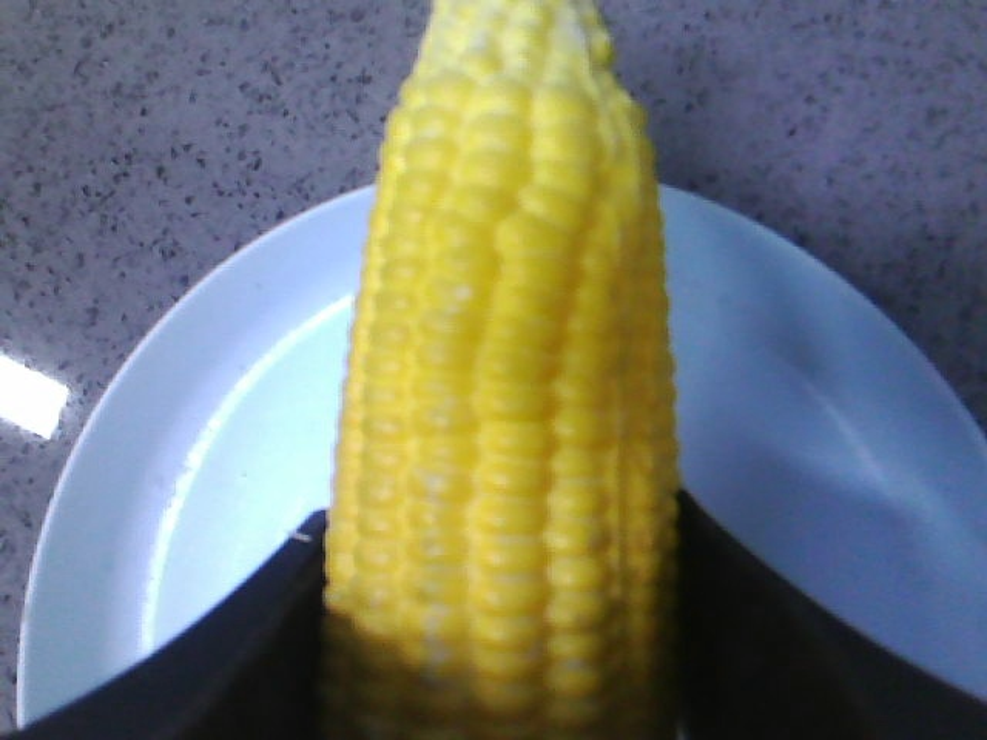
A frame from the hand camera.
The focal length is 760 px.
Does dragging the plate near (835, 454) rightward take it away from the middle of the image?
A) no
B) yes
B) yes
The plate near (835, 454) lands on which side, right or left, if the image is flipped side-to-side?
A) left
B) right
A) left
